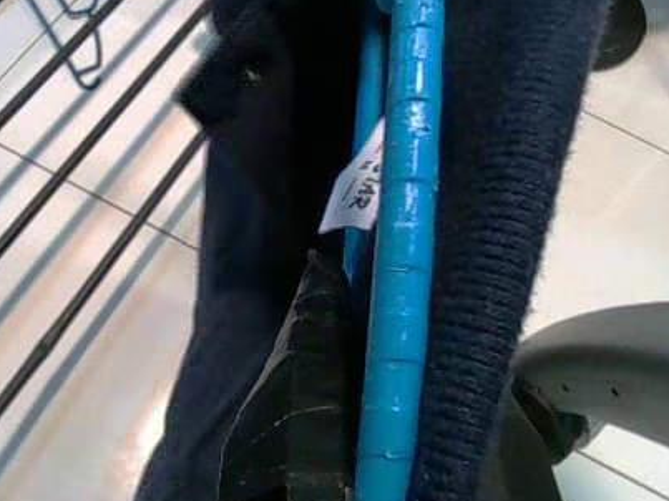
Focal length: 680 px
the spot at [110, 362] camera range (inches): 32
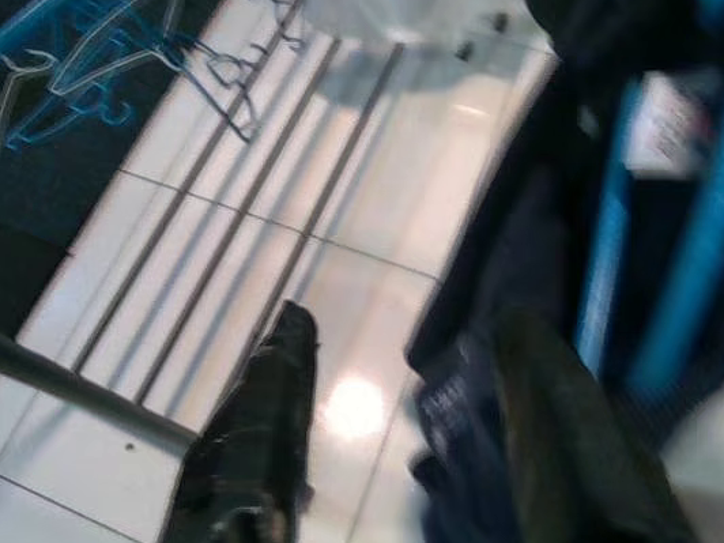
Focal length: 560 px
the spot at [33, 21] camera range (inches): 11
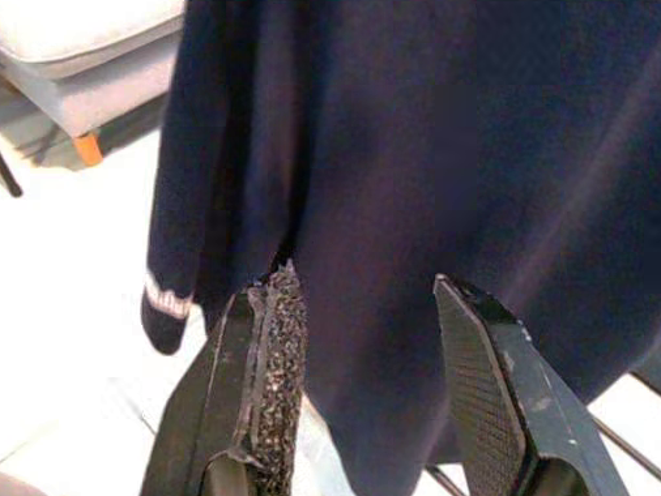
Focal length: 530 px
the spot at [140, 24] camera range (inches): 35
